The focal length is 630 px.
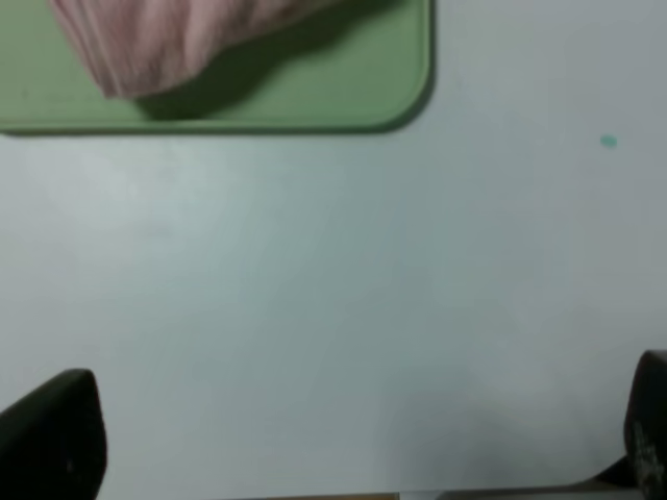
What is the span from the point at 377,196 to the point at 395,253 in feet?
0.109

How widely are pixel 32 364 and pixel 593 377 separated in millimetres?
307

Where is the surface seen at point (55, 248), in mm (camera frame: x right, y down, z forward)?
(-155, 1, 357)

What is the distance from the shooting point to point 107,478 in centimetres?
35.3

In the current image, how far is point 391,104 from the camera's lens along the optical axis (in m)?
0.348

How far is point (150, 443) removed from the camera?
1.159ft

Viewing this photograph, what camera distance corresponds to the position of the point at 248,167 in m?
0.353

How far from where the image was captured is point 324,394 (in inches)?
13.76

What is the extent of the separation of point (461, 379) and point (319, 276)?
0.095 m

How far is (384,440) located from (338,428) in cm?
2.6

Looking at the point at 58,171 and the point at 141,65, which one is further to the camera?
the point at 58,171

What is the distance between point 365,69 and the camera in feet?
1.147

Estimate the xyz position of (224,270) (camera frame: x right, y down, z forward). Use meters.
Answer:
(-0.060, 0.013, 0.353)

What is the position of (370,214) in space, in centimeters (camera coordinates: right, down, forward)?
(2.1, -1.8, 35.0)

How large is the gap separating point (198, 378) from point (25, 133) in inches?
6.63

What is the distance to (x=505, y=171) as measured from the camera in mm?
346

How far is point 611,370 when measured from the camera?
1.117ft

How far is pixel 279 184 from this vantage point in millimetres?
352

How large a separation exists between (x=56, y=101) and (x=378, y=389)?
0.789ft
